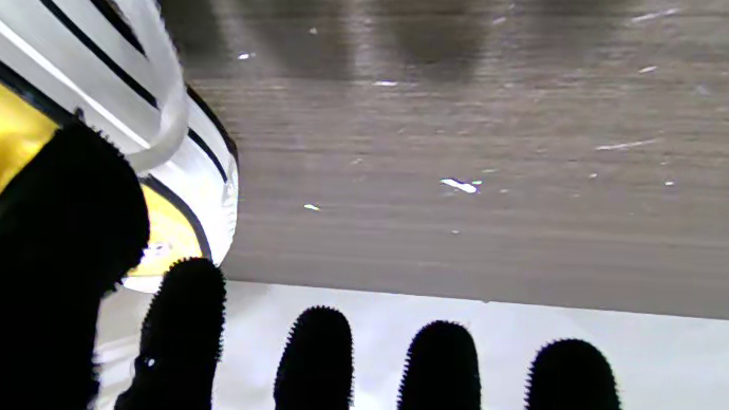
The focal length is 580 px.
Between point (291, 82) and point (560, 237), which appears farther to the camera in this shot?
point (560, 237)

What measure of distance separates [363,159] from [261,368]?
0.940 ft

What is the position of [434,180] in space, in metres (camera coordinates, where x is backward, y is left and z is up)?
(-0.235, -0.026, 0.009)

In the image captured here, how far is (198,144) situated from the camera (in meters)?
0.165

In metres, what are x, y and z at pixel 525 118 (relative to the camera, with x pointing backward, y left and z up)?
(-0.178, -0.045, 0.024)

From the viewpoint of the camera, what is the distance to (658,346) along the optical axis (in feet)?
1.487

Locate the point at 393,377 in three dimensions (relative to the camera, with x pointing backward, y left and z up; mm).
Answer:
(-450, -21, -134)

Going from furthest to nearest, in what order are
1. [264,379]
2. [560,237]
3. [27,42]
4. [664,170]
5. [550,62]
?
[264,379], [560,237], [664,170], [550,62], [27,42]

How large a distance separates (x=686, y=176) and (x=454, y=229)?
0.109 meters

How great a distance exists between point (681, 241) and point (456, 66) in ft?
0.611

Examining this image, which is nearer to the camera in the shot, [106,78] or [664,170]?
[106,78]

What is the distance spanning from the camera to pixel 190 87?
16.9cm

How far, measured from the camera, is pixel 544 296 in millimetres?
433

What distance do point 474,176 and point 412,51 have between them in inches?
3.52

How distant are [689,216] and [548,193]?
6.0 cm

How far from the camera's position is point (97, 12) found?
0.391 feet

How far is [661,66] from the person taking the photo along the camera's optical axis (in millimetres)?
149

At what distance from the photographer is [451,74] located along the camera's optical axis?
0.156 metres

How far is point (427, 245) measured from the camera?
1.097 feet

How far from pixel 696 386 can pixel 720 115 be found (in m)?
0.346

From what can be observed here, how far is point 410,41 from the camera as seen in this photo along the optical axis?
143 millimetres

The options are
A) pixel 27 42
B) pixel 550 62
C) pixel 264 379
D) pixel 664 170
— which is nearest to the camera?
pixel 27 42

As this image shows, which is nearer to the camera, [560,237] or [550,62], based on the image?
[550,62]
